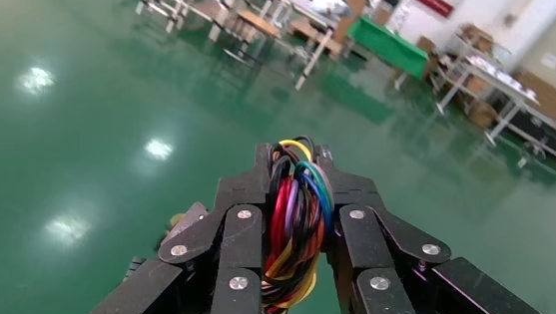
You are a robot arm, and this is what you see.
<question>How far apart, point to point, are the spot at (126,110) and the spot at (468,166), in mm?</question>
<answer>I'd say 4086 mm.</answer>
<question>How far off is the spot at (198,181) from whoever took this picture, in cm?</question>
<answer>229.2 cm or so.</answer>
